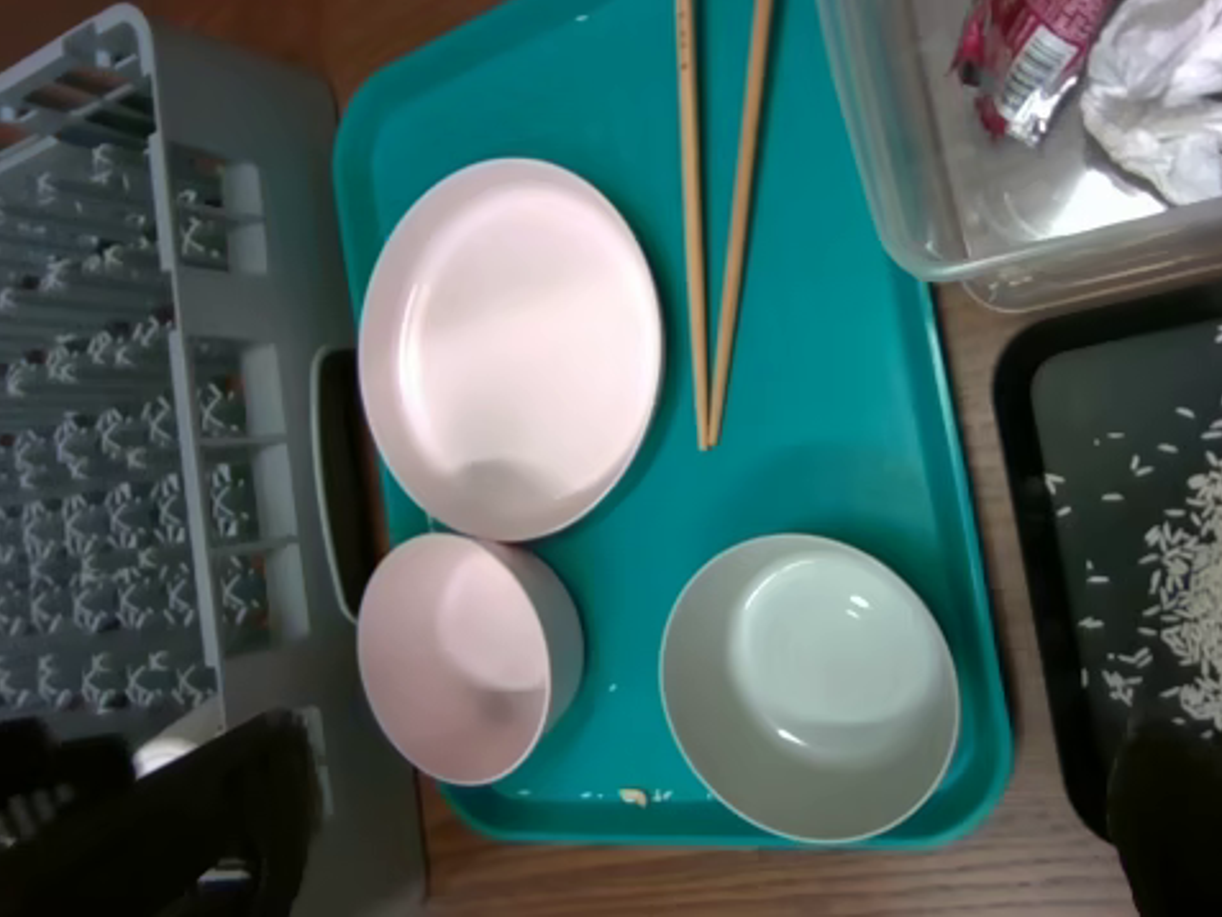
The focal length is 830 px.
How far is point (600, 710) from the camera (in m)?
0.412
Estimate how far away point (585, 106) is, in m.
0.403
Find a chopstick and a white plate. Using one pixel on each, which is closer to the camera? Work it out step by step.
Chopstick: pixel (754, 62), depth ≈ 35.6 cm
White plate: pixel (508, 331), depth ≈ 42.6 cm
Depths: 35.6 < 42.6
Closer: chopstick
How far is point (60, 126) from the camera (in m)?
0.484
